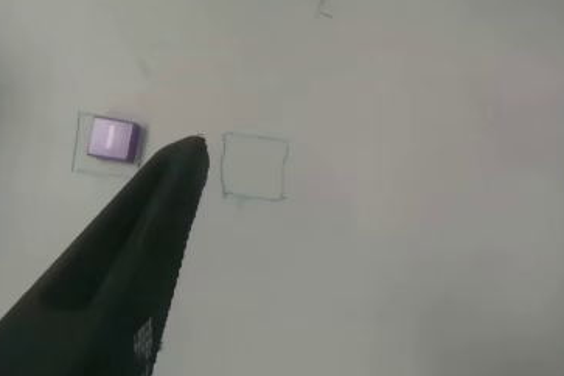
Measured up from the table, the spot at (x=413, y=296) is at 0.0 inches.
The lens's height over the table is 15.5 inches.
